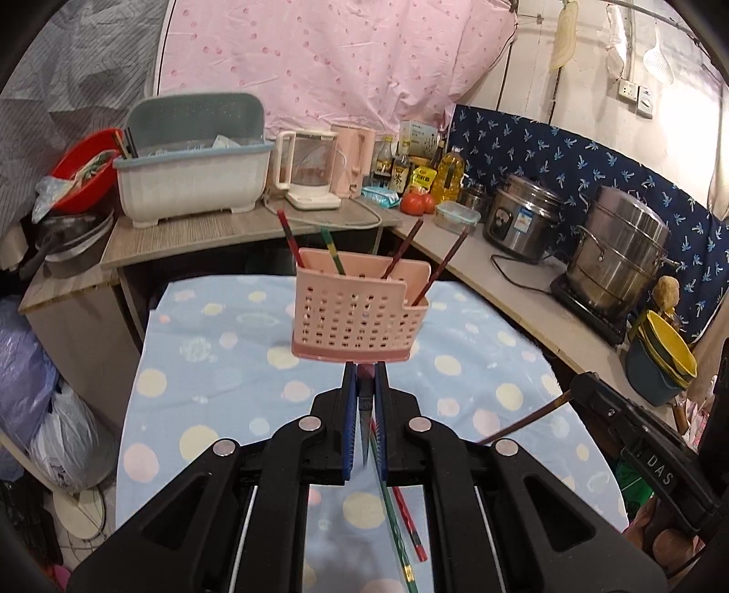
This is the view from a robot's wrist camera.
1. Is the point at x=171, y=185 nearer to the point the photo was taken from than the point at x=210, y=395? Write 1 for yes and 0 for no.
0
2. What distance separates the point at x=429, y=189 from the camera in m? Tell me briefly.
Seen from the camera, the point at x=429, y=189 lies at a depth of 1.048 metres.
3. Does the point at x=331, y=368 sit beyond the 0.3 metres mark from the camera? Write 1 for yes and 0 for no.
1
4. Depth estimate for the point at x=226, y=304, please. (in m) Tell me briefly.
The point at x=226, y=304 sits 0.453 metres from the camera.
